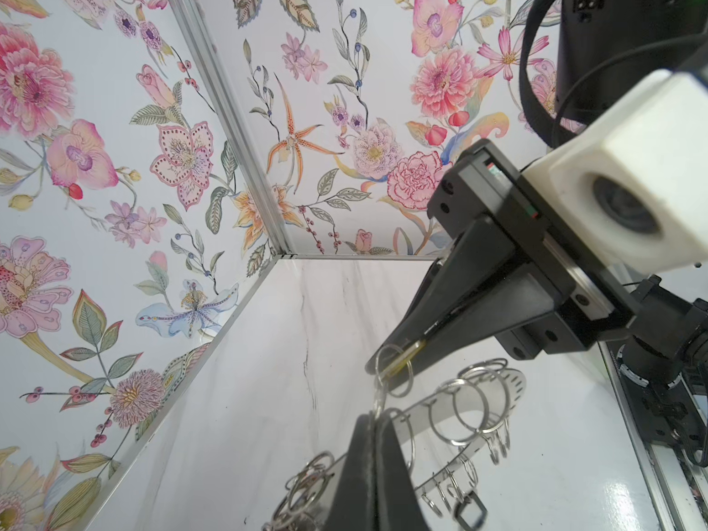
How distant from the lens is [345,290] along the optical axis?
709 mm

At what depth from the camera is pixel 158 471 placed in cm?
49.9

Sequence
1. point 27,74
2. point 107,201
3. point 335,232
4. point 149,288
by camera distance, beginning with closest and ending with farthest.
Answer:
point 27,74 → point 107,201 → point 149,288 → point 335,232

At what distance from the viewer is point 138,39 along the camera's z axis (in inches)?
22.12

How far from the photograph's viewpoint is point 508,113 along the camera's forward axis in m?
0.56

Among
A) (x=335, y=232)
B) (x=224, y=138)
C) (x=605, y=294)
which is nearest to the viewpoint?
(x=605, y=294)

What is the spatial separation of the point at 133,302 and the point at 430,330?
0.62 meters

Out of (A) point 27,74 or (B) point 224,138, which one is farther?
(B) point 224,138

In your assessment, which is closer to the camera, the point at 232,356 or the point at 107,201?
the point at 107,201

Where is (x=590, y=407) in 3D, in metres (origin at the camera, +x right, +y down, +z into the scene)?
(0.329, 0.183, 0.408)

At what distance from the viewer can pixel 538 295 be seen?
11.9 cm

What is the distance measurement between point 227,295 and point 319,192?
1.083ft

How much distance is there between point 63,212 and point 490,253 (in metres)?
0.61

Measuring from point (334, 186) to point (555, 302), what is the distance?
699mm

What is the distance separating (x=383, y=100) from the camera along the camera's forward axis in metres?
0.62

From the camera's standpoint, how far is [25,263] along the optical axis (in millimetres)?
449

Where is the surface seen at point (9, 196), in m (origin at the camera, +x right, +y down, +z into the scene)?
(-0.448, -0.085, 0.431)

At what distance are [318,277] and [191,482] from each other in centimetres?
43.0

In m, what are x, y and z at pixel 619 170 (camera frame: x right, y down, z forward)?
(0.055, -0.018, 0.059)

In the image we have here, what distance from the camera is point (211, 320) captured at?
2.423 feet

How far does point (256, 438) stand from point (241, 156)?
23.52 inches

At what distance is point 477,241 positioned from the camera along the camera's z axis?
4.97 inches
